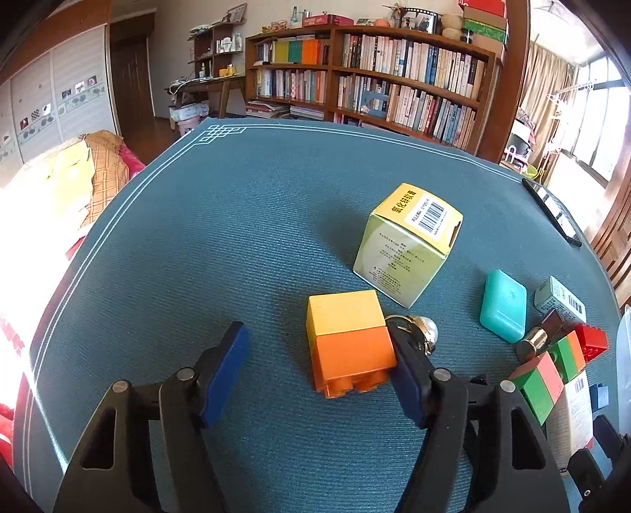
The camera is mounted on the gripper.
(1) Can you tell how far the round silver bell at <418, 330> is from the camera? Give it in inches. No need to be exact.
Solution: 4
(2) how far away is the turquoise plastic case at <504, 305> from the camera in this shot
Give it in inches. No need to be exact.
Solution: 5
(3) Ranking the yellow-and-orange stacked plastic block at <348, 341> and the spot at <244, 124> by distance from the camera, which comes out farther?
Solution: spot at <244, 124>
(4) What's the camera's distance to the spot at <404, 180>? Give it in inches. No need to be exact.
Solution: 10
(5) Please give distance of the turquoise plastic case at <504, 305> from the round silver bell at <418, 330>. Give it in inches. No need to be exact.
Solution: 3
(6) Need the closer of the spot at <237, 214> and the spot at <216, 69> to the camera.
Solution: spot at <237, 214>
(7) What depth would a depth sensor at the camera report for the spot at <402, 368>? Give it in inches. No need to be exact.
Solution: 3
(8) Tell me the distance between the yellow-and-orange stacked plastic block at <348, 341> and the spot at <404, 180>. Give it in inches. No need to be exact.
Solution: 8
